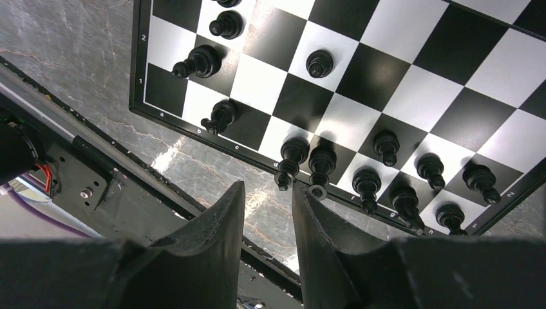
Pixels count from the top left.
Q1. Estimate the camera-relative 3D coordinates of the black pawn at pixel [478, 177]. Units: m. Axes: x forward, y left, z up.
A1. 0.170, -0.128, -0.014

